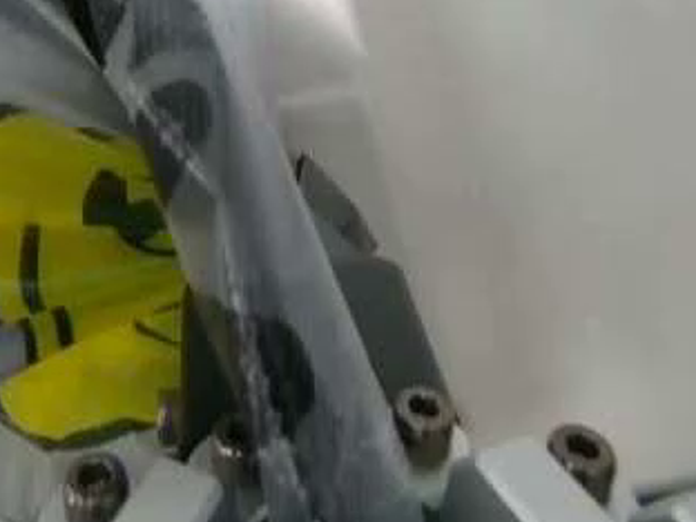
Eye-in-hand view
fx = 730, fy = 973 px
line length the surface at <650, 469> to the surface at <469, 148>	19.5 centimeters.
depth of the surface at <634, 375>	43.6 centimeters.
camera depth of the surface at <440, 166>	38.7 centimeters.
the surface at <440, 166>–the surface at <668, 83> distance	10.3 centimeters.
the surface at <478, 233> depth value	40.5 centimeters.
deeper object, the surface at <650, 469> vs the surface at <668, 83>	The surface at <650, 469>.
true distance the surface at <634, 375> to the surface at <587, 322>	3.8 centimeters.
